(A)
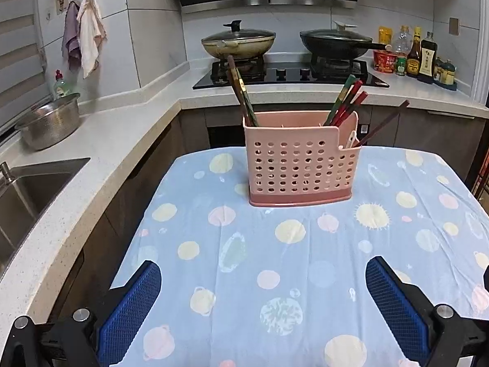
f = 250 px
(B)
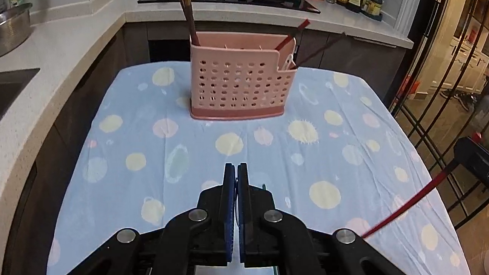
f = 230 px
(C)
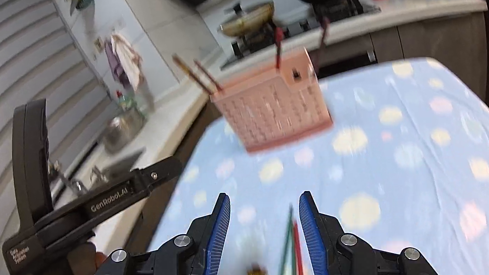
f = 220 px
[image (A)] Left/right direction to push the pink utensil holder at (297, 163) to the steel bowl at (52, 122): left.
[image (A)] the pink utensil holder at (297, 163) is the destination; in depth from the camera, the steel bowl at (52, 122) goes closer
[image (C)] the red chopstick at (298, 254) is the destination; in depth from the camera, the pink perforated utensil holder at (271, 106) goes closer
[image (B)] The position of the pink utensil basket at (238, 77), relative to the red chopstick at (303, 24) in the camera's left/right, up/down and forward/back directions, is 94 millimetres to the left, 71 millimetres down and 66 millimetres forward.
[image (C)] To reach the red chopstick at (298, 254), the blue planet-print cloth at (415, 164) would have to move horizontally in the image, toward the left.
